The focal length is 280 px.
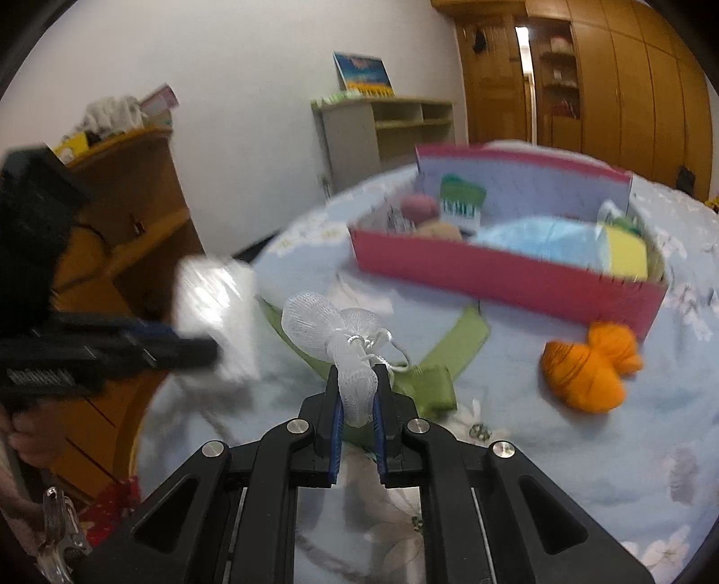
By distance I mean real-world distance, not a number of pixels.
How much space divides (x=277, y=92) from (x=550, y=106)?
2838 mm

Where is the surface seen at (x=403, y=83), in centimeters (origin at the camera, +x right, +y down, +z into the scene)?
(36.2, -182.1, 175.2)

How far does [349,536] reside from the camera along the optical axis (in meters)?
0.084

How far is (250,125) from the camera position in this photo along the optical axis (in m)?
1.092

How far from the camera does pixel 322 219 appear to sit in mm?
377

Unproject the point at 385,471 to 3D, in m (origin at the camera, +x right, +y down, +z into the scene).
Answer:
(0.007, 0.047, 0.066)

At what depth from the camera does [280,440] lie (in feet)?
0.231

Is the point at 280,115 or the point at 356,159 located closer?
the point at 280,115

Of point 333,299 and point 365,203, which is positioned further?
point 365,203

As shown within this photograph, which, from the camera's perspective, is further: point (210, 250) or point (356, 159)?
point (356, 159)

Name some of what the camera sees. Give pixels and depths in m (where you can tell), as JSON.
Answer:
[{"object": "white mesh bath pouf", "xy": [335, 332]}, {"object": "wooden cabinet", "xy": [121, 215]}, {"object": "green cloth", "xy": [431, 377], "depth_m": 0.138}, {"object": "red box", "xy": [494, 274], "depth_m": 0.180}]

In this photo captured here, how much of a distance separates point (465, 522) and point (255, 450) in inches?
2.39

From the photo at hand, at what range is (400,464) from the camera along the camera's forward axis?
6.8 centimetres

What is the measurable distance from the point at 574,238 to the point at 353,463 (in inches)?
7.84

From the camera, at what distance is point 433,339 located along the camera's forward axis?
0.177m

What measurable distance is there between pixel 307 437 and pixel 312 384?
0.314 ft

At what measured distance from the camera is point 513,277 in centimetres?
17.2

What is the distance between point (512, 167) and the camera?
256 mm
